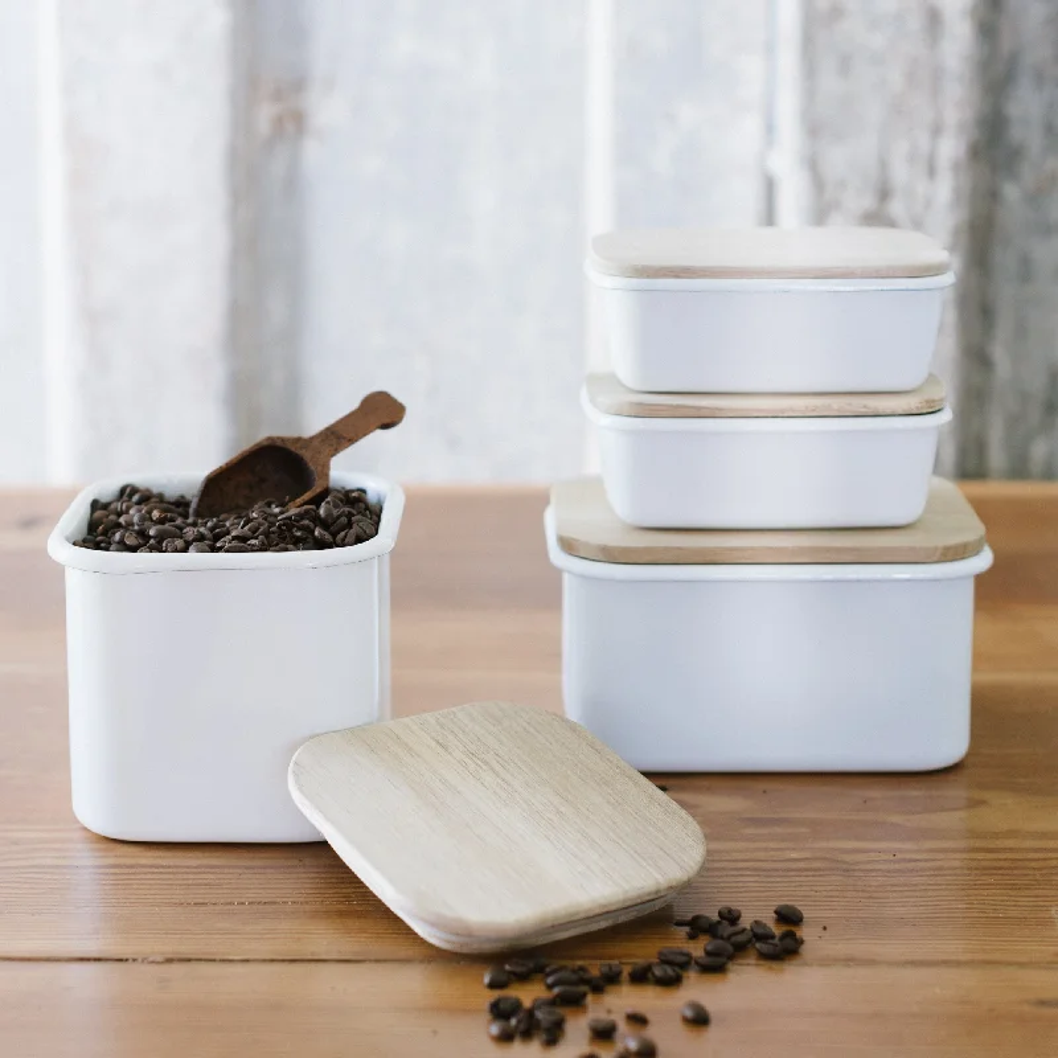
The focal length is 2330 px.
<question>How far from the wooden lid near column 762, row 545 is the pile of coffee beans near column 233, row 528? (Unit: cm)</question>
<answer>roughly 21.8 centimeters</answer>
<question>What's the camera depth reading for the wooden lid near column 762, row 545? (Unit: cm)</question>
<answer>roughly 96.4 centimeters</answer>
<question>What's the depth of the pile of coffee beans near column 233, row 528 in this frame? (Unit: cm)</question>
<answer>roughly 92.7 centimeters</answer>
